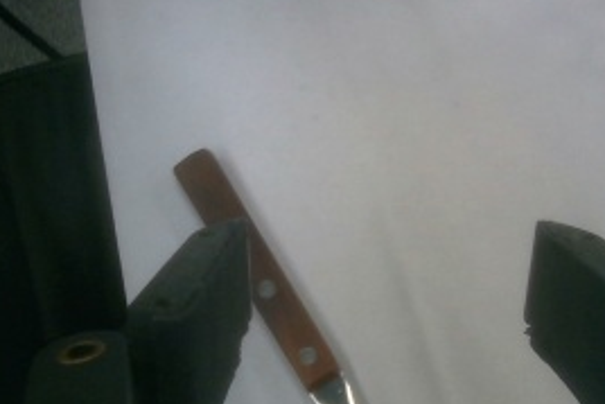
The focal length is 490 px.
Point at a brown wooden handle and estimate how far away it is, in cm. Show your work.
Pixel: (199, 174)
Edge pixels: (188, 156), (325, 379)
Span in the image = sqrt((325 - 188)^2 + (379 - 156)^2) = 262 px
Physical span ≈ 9.7 cm
Depth = focal length * physical span / span in the image = 490 * 9.7 / 262 = 18.1 cm
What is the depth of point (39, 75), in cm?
30.8
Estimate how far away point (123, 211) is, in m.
0.193
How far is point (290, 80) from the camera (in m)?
0.204
